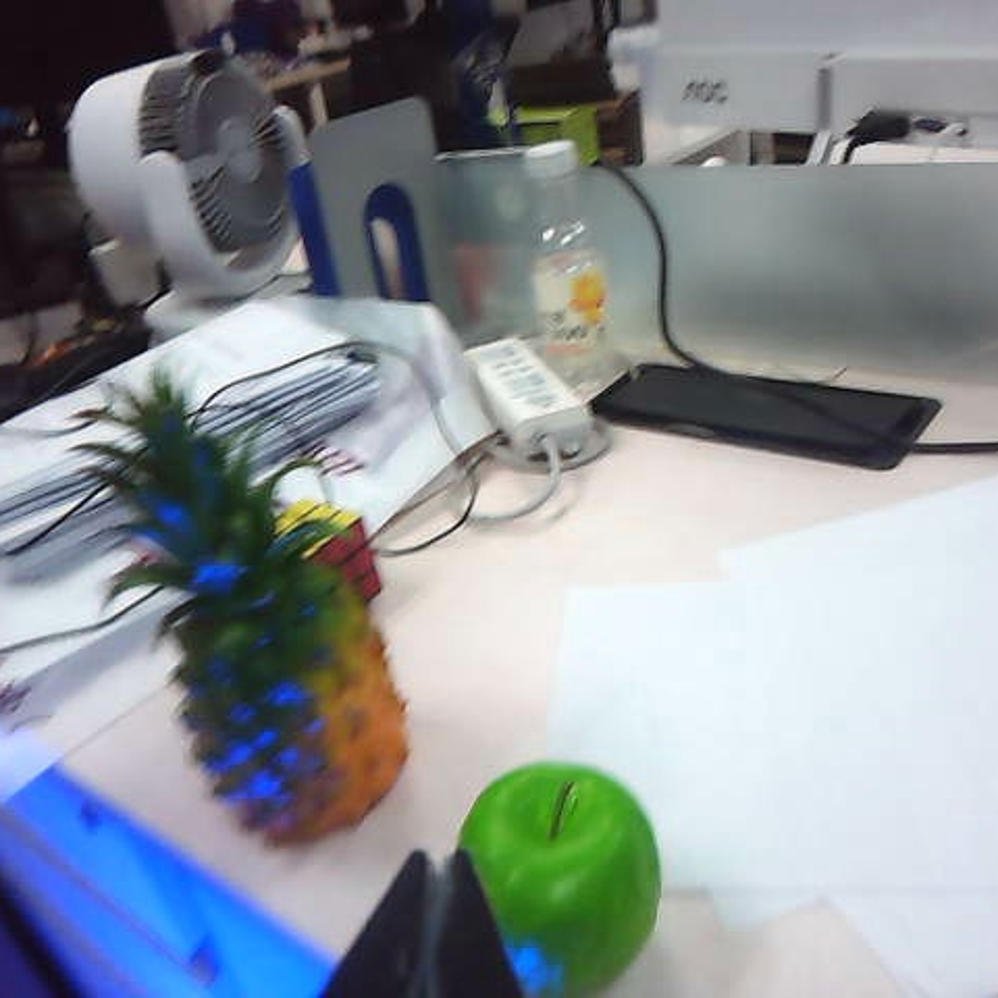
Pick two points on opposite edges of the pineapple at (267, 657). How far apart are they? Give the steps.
Actual size: about 20.9 cm
Edges: (150, 391), (341, 825)
Size in the image = sqrt((341 - 150)^2 + (825 - 391)^2) = 474 px
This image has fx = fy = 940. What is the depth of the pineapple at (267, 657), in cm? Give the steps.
Distance from the camera = focal length * actual size / size in the image = 940 * 20.9 / 474 = 41.4 cm
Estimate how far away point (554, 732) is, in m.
0.482
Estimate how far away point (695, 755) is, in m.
0.453
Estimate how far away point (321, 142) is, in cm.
82.5
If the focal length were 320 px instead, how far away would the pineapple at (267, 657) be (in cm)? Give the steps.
Distance from the camera = focal length * actual size / size in the image = 320 * 20.9 / 474 = 14.1 cm
